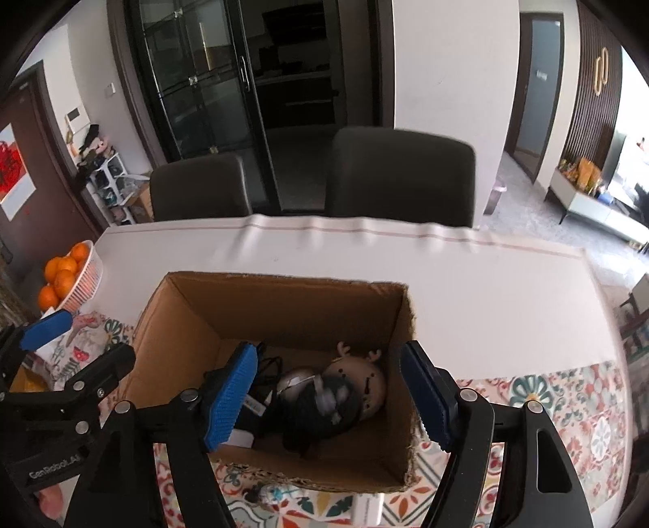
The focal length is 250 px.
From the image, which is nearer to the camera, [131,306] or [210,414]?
[210,414]

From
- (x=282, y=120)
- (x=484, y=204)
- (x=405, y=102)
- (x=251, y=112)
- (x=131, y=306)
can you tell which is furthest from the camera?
(x=282, y=120)

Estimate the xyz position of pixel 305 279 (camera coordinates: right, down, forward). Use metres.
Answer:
(-0.018, 0.000, 0.200)

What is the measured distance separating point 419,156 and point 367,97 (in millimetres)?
872

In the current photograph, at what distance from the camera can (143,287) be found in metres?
0.42

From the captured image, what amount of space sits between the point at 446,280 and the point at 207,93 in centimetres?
154.2

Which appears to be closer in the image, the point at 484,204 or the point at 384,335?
the point at 384,335

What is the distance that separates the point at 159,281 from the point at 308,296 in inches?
15.44

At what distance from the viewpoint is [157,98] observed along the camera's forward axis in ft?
3.21

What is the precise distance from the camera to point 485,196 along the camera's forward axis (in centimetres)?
120.1

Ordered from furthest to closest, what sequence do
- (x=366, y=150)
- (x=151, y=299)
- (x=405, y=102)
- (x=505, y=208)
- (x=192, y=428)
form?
1. (x=505, y=208)
2. (x=405, y=102)
3. (x=366, y=150)
4. (x=151, y=299)
5. (x=192, y=428)

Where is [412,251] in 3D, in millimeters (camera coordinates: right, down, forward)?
(146, -50, 415)

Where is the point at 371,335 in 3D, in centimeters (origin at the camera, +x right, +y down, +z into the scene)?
(4.5, 5.6, 24.9)

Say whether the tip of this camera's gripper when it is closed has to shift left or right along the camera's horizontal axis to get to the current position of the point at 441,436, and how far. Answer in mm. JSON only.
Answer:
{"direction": "right", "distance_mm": 36}

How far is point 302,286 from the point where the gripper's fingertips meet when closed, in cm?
7.9

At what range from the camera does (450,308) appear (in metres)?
0.34

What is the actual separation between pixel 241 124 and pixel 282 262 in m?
1.26

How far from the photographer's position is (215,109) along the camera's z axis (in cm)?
111.4

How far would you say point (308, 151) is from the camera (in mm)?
2340

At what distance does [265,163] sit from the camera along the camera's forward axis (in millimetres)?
1389

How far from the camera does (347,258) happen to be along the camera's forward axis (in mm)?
416

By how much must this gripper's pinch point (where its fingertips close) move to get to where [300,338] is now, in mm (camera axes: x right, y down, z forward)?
(-32, 31, 152)

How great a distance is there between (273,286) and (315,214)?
4.900 ft

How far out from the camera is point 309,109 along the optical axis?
2.56 m

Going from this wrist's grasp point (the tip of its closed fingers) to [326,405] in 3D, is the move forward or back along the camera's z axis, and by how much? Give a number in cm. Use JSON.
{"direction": "forward", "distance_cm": 7.7}

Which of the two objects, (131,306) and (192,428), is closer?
(192,428)

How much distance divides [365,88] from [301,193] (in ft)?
3.18
